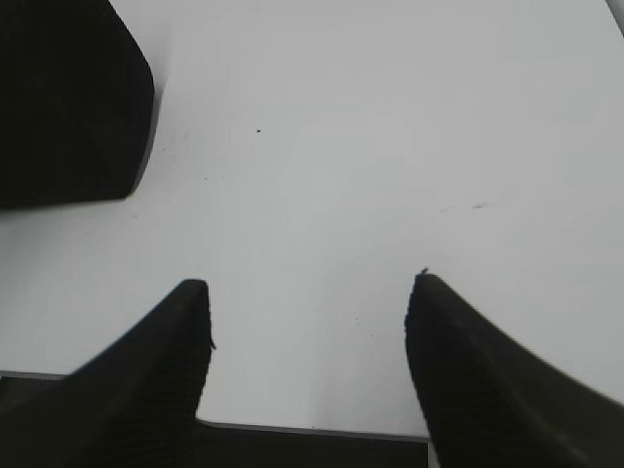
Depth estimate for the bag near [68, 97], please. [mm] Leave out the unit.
349
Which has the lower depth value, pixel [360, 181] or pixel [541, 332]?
pixel [541, 332]
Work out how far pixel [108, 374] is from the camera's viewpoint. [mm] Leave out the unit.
77
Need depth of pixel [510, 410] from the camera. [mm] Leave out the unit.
67
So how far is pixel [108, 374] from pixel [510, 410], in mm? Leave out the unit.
61
